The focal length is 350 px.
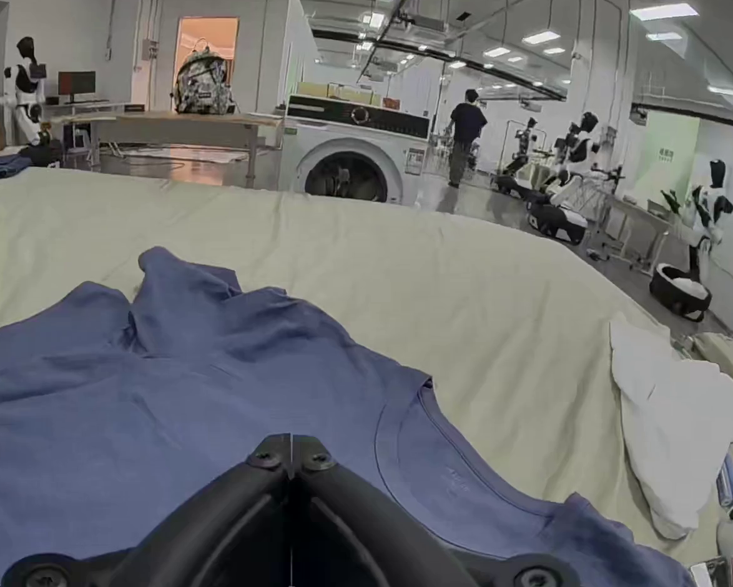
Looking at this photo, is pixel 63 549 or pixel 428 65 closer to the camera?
pixel 63 549

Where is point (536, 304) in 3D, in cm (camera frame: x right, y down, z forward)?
(27.9, 1.9, 54.8)

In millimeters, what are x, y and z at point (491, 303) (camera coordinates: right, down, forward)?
(187, 15, 516)

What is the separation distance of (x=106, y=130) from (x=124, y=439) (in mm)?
1396

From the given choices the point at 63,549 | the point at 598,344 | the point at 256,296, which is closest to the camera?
the point at 63,549

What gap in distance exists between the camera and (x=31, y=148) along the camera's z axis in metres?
2.14

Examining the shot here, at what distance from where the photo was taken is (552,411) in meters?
0.33

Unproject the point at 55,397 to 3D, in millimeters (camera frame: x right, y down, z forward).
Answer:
(-246, 90, 203)

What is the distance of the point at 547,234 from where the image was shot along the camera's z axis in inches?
152.00

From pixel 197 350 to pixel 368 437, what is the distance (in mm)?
174

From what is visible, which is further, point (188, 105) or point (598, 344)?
point (188, 105)

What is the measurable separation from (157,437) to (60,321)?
0.19 m

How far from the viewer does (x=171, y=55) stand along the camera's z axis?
15.082 ft

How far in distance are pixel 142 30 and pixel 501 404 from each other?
669.4 centimetres

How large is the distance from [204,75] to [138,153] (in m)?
3.69

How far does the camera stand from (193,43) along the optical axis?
185.62 inches

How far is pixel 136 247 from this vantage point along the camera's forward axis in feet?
1.44

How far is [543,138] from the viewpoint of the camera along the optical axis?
5.83 metres

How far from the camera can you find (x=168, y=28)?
433.5 centimetres

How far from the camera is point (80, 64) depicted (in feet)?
11.21

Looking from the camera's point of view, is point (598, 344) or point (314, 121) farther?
point (314, 121)

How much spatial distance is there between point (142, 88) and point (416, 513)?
668.7 cm

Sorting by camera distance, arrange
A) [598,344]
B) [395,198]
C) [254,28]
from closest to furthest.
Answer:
1. [598,344]
2. [395,198]
3. [254,28]
